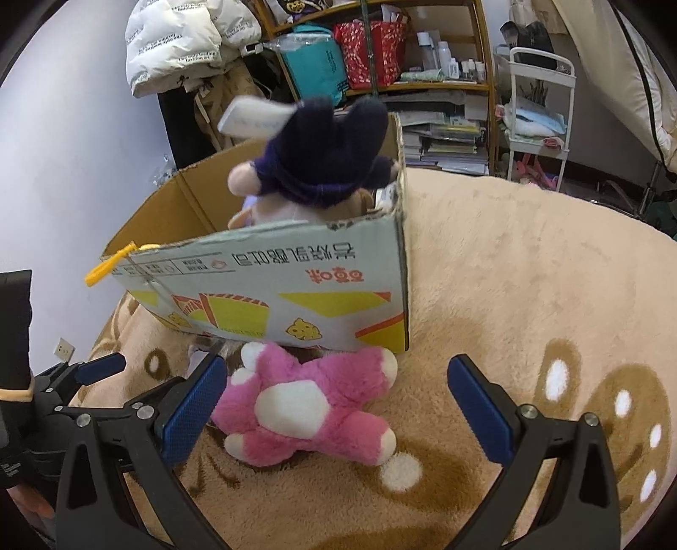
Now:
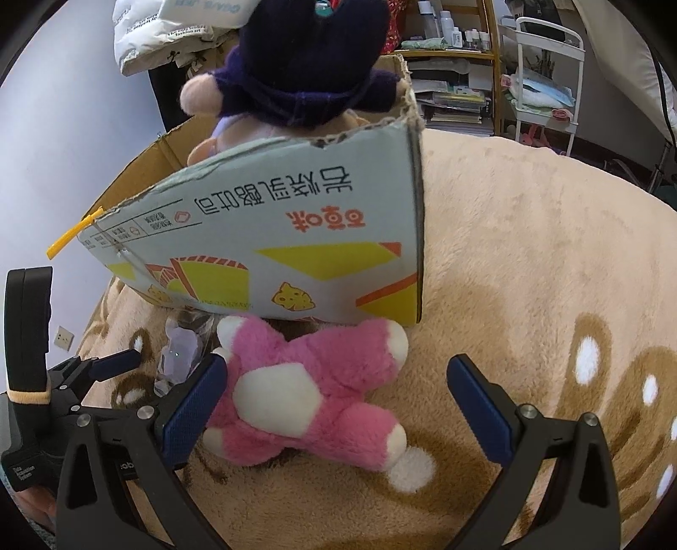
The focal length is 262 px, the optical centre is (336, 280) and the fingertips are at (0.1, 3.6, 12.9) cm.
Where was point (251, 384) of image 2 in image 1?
[271, 396]
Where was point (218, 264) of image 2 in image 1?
[243, 301]
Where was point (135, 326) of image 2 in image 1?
[150, 346]
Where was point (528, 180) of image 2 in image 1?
[511, 218]
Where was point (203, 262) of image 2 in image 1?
[230, 299]
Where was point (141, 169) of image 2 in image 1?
[160, 202]
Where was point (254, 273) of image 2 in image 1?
[273, 310]
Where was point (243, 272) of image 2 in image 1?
[264, 309]
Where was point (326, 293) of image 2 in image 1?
[331, 327]
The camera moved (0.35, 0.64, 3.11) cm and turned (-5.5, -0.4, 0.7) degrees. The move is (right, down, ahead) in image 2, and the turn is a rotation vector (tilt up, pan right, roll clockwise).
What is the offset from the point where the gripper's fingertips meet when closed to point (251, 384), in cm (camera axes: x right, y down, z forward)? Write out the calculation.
Same point in image 1: (271, 396)
Lens distortion: small
Corrected for the turn = (271, 396) rotated by (5.5, 0.4, -0.7) degrees = (276, 368)
Disparity in x = 276 - 251 = 25 px
Pixels from centre = 276 - 336 = -60 px
Depth = (focal length * move right - pixels from centre * move ahead) / disparity = (262 * 0.35 - (-60) * 3.11) / 25 = (91.7 - (-186.6)) / 25 = 278.3 / 25 = 11.1 cm
Right of the camera ≈ -4.0 cm
Down from the camera ≈ 4.9 cm
Offset = (right, down, depth) - fingertips = (-4.0, 4.9, 11.1) - (0.1, 3.6, 12.9) = (-4.1, 1.3, -1.8) cm
Would closing now pinch that exact spot? maybe
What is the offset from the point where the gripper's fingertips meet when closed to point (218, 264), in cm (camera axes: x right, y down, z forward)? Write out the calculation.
Same point in image 1: (243, 301)
Lens distortion: too large to triangulate
Depth ≈ 11.6 cm
Right of the camera ≈ -5.7 cm
Down from the camera ≈ -0.8 cm
Offset = (right, down, depth) - fingertips = (-5.7, -0.8, 11.6) - (0.1, 3.6, 12.9) = (-5.8, -4.4, -1.3) cm
Would closing now pinch that exact spot? no
